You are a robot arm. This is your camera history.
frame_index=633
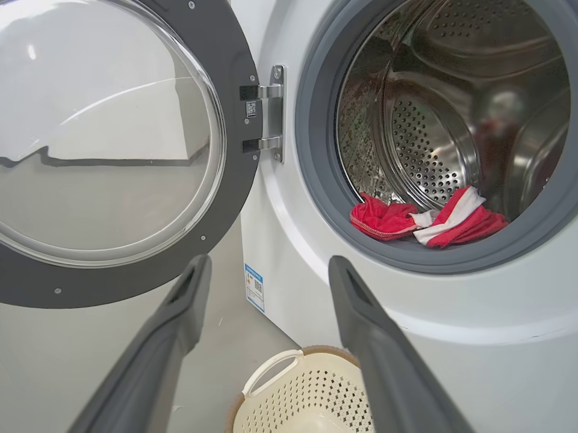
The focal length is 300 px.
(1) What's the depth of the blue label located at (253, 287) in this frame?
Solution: Approximately 67.9 centimeters
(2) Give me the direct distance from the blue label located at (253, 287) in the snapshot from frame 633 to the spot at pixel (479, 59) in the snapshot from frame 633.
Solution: Approximately 63.8 centimeters
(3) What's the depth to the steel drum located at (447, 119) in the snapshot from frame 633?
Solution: Approximately 65.6 centimeters
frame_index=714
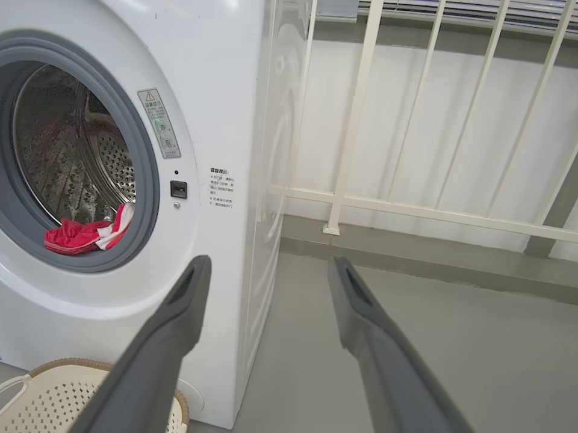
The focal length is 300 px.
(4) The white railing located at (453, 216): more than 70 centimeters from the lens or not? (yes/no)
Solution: Yes
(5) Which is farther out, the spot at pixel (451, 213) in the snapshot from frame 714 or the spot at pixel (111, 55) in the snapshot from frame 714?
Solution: The spot at pixel (451, 213) in the snapshot from frame 714
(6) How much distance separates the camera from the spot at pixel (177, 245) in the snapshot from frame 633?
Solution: Approximately 43.0 centimeters
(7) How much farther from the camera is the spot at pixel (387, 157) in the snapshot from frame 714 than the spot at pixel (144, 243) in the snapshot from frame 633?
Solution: 96.3 centimeters
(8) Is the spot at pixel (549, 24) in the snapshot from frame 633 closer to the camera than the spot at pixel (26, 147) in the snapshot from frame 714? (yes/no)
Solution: Yes
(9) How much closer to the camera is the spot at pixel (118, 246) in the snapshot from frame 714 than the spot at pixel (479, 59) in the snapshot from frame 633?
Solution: 16.8 centimeters
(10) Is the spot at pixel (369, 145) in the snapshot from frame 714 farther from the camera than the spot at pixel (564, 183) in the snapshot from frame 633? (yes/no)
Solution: Yes
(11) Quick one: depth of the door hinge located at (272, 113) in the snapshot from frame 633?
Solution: Approximately 47.5 centimeters
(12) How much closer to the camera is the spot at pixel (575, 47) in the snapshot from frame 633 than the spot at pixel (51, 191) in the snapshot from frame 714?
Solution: 41.5 centimeters
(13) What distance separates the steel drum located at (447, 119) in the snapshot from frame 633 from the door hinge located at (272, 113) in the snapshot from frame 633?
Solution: Approximately 39.9 centimeters
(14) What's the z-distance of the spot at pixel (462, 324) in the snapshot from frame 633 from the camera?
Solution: Approximately 35.4 centimeters
